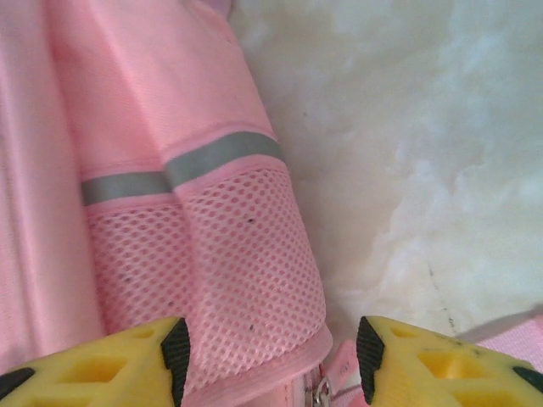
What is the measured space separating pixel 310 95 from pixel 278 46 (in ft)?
0.105

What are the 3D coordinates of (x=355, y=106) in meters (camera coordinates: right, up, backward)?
(0.041, 0.049, -0.162)

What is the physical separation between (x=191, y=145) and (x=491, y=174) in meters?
0.127

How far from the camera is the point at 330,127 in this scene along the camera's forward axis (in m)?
0.167

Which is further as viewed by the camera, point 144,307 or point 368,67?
point 368,67

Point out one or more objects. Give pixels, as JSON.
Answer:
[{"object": "mesh side pocket", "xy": [230, 281]}]

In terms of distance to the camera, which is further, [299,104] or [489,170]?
[299,104]

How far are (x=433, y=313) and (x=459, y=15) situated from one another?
0.134 metres

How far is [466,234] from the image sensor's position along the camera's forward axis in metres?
0.148

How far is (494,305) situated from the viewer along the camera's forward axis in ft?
0.477

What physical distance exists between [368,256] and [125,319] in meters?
0.110

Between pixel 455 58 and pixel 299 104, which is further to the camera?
pixel 299 104

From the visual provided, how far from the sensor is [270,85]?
6.96 inches

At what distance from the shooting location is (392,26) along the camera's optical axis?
0.154m

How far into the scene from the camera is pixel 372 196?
161mm

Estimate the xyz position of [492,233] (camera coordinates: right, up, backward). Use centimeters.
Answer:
(9.6, -1.2, -14.4)

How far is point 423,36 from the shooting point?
5.91 inches

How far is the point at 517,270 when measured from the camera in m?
0.142
